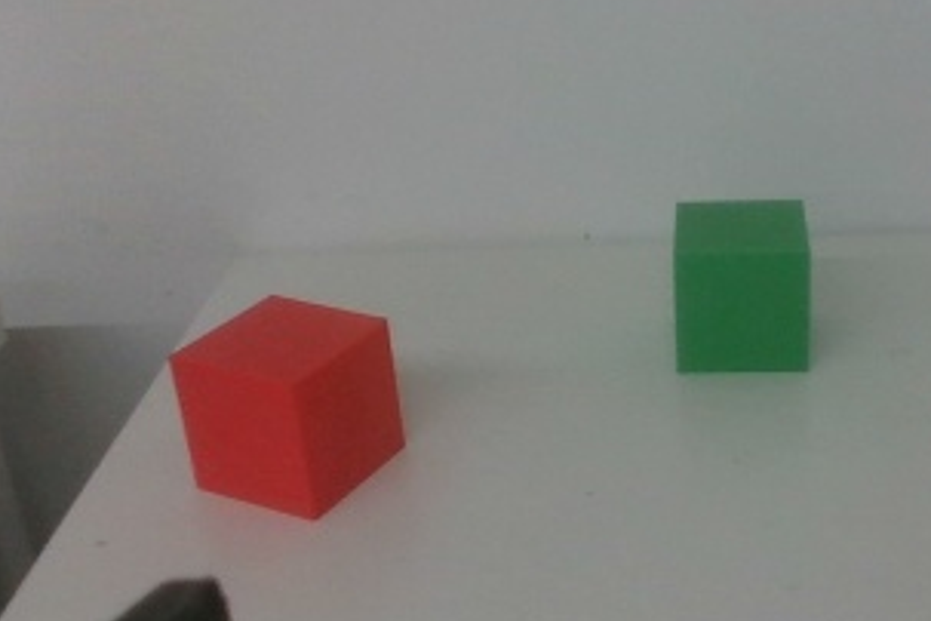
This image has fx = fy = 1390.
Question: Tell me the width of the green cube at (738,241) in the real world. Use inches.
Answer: 2.0 inches.

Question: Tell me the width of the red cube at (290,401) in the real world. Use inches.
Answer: 2.8 inches.

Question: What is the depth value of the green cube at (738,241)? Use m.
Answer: 0.520 metres.

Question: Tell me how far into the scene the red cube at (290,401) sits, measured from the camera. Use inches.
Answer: 17.5 inches.

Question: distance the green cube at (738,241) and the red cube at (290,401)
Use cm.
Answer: 17.6 centimetres.

